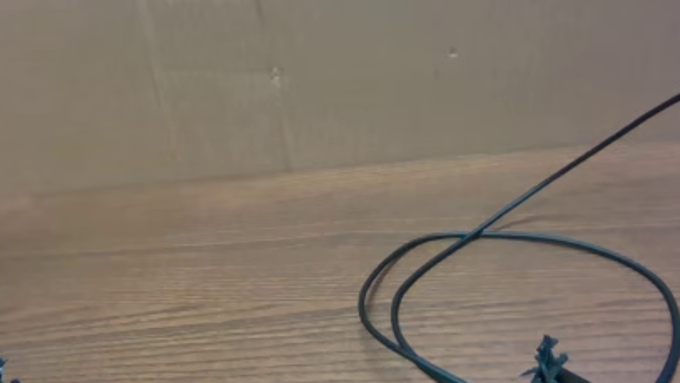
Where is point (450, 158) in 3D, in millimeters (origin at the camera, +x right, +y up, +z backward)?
(119, 37, -625)

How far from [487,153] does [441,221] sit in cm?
15.1

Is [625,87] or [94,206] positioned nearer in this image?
[625,87]

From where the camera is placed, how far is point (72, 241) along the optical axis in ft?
1.884

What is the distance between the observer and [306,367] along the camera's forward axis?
35.9 centimetres

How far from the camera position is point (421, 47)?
0.582m

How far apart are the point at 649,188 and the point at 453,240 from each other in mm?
177

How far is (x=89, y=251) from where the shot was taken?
0.548m

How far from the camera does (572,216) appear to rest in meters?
0.483

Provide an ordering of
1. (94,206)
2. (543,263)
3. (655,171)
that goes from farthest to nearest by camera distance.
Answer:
(94,206)
(655,171)
(543,263)

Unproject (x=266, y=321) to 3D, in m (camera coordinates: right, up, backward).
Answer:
(-0.057, -0.099, -0.407)

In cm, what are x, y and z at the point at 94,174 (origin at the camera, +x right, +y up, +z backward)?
(-33.2, 2.3, -69.6)

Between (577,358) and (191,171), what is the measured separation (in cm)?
48.6

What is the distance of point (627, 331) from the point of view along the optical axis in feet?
1.169

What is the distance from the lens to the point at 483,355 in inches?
13.86

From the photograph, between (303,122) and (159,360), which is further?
(303,122)

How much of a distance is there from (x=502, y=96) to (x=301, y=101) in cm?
21.4

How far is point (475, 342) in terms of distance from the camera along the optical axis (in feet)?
1.192

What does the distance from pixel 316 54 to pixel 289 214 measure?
0.180m

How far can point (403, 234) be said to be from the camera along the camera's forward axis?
0.491 meters

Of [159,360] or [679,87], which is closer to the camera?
[159,360]

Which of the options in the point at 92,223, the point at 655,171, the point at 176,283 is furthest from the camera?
the point at 92,223

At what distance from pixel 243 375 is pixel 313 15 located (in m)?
0.384
